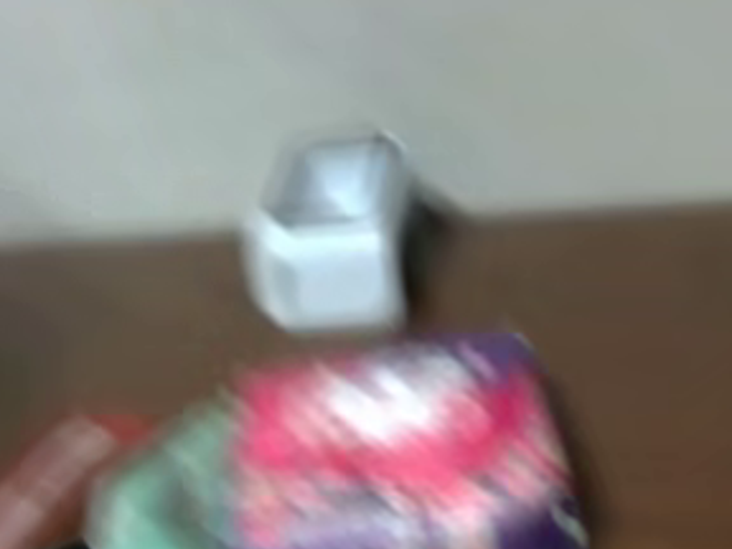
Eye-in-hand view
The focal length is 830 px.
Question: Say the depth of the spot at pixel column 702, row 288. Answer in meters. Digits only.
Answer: 0.467

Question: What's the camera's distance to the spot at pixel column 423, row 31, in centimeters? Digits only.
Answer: 57.4

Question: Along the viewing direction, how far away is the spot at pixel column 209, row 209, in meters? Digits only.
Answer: 0.702

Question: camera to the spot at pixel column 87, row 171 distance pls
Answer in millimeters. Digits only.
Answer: 721

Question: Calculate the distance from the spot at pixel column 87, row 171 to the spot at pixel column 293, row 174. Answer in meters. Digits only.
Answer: 0.248

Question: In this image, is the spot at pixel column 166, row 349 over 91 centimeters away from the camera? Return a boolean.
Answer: False

